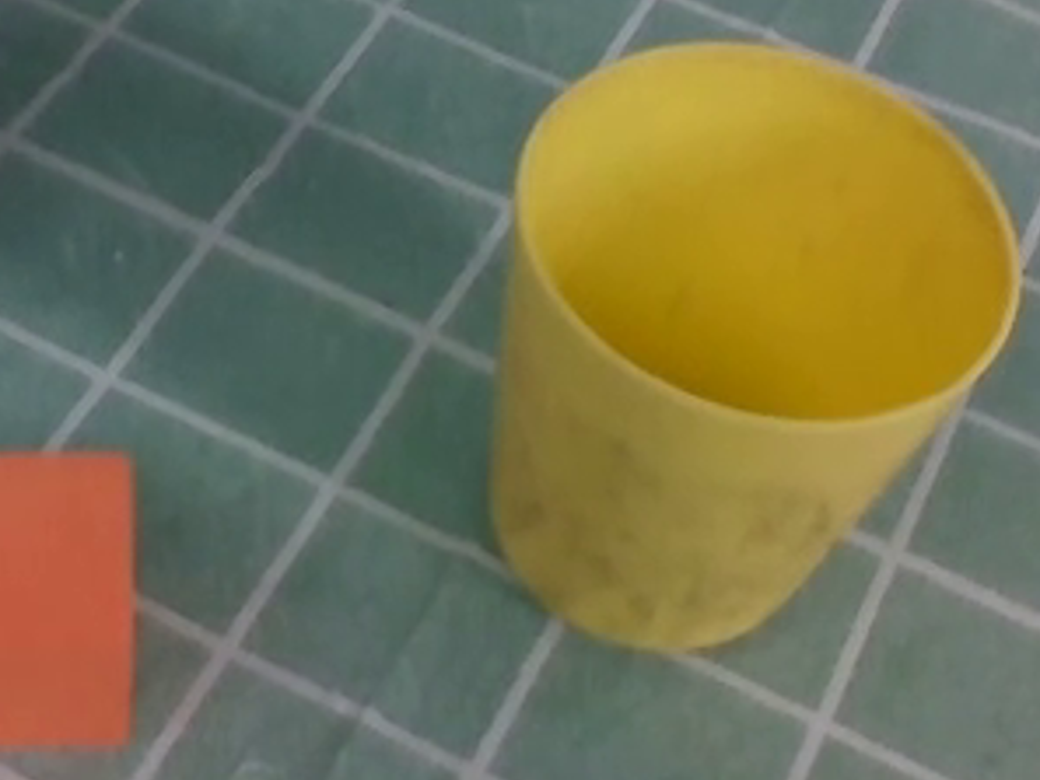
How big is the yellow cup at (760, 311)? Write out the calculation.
Real span ≈ 10.1 cm
Edge pixels: (730, 638), (784, 53)
Span in pixels = √((784 - 730)² + (638 - 53)²) = 587 px
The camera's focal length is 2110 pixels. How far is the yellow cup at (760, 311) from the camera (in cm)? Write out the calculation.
Distance from the camera = focal length × real span / span in pixels = 2110 × 10.1 / 587 = 36.3 cm
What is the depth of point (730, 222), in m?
0.374
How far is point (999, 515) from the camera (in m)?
0.411
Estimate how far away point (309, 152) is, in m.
0.450
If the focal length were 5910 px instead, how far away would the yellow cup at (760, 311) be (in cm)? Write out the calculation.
Distance from the camera = focal length × real span / span in pixels = 5910 × 10.1 / 587 = 101.7 cm
